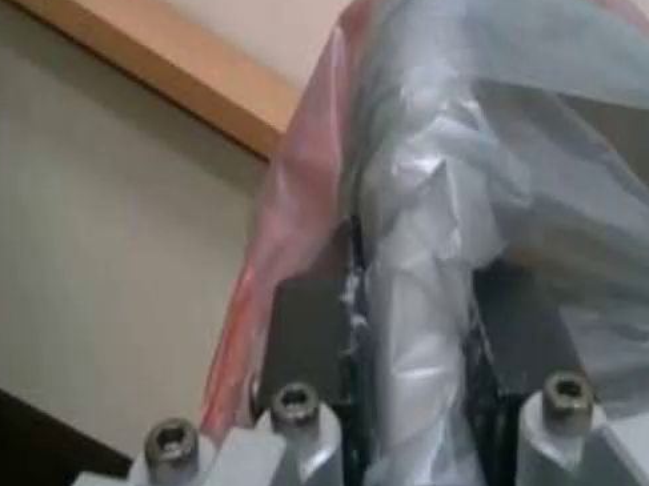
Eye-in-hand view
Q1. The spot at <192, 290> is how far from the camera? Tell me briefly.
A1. Seen from the camera, the spot at <192, 290> lies at a depth of 362 millimetres.

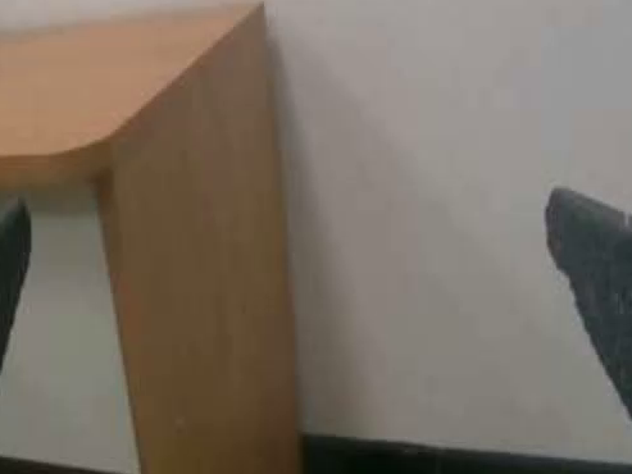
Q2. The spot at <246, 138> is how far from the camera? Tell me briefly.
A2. Seen from the camera, the spot at <246, 138> lies at a depth of 540 millimetres.

